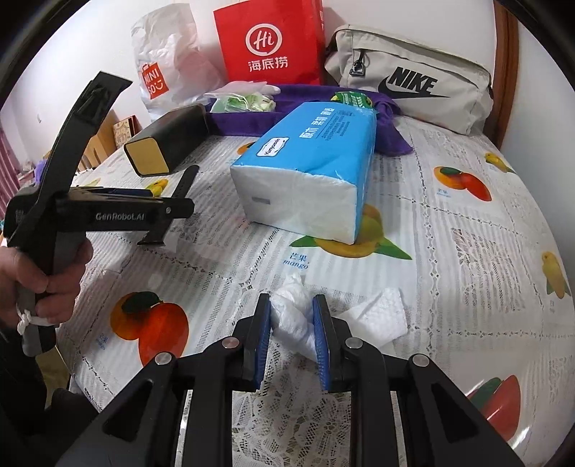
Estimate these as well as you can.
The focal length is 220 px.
Q1. Range to the blue tissue pack at [309, 157], in cm? Number only.
A1. 13.4

Q2. Looking at this photo, what's the depth of the strap at [183, 183], in cm? Number only.
A2. 23.6

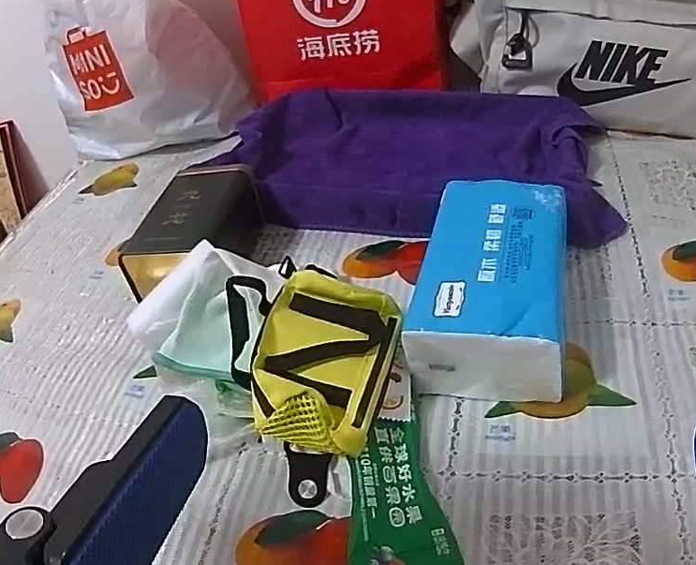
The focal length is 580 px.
Q3. Range to the spot at [622, 157], in cm? Number only.
A3. 51.0

Q4. Looking at this photo, what's the depth of the folded purple towel at [412, 153], in cm? Number only.
A4. 57.3

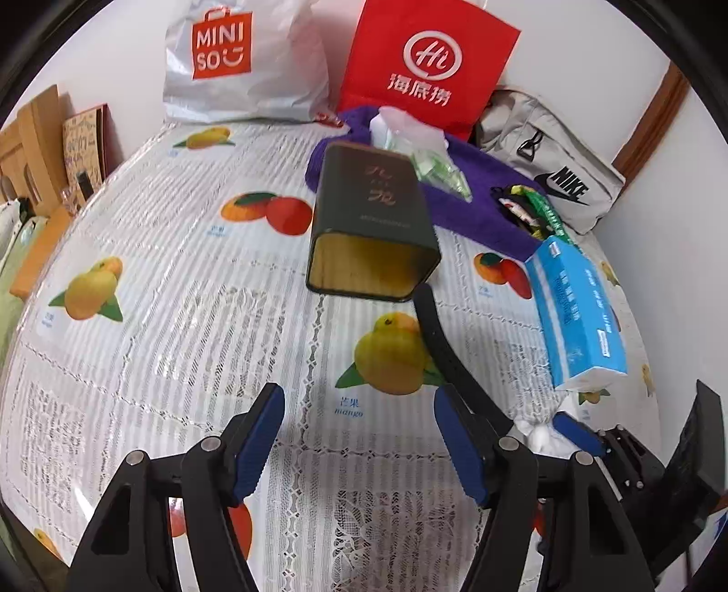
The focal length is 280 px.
Q5. Range to the green-white wipes pack at [423, 155], in cm? Number only.
A5. 25.6

Q6. Looking at this photo, what's the depth of the spot at [357, 546], in cm? Number only.
A6. 12.1

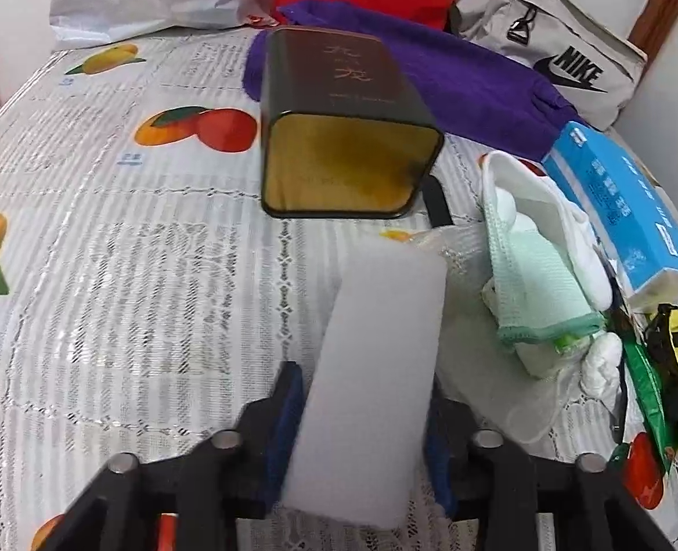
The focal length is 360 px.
Q7. Range to the spot at [644, 187], in cm? Number only.
A7. 20.0

Q8. Looking at this photo, what's the depth of the white sponge at [374, 383], in cm? Number only.
A8. 9.6

